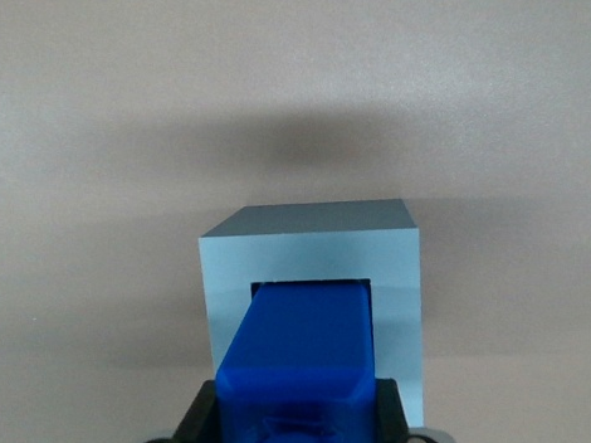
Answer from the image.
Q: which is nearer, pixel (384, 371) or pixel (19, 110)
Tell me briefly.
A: Comparing pixel (384, 371) with pixel (19, 110), the nearer to the camera is pixel (384, 371).
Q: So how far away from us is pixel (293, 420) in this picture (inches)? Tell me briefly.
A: Measured from the camera, pixel (293, 420) is 5.3 in away.
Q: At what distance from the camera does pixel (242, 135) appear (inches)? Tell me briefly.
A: Pixel (242, 135) lies at roughly 10.8 in from the camera.
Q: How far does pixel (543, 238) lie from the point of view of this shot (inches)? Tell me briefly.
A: Pixel (543, 238) sits 10.3 in from the camera.
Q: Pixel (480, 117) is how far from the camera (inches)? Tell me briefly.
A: Pixel (480, 117) has a depth from the camera of 10.1 in.
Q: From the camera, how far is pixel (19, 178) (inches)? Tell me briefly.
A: Pixel (19, 178) lies at roughly 11.7 in from the camera.
